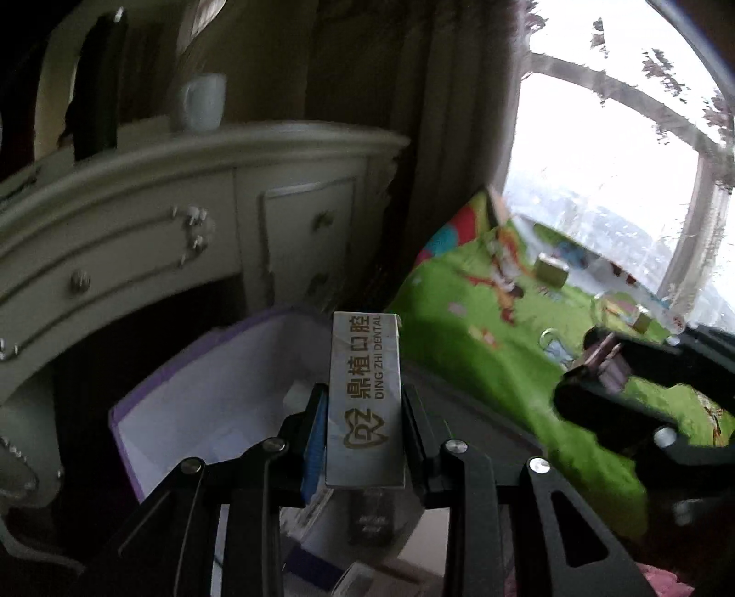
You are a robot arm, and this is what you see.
1. Which sits closer to the camera, the point at x=155, y=471 or the white mug at pixel x=202, y=103, in this frame?
It looks like the point at x=155, y=471 is nearer.
2. Which object has the greater depth, the green cartoon play mat at pixel x=506, y=358 or the slim grey dental box at pixel x=364, y=399?
That would be the green cartoon play mat.
3. How far from the camera would you say the white dresser at pixel x=183, y=220 is, in centimeters? A rough figure will do.
The camera is 29 centimeters from the white dresser at pixel x=183, y=220.
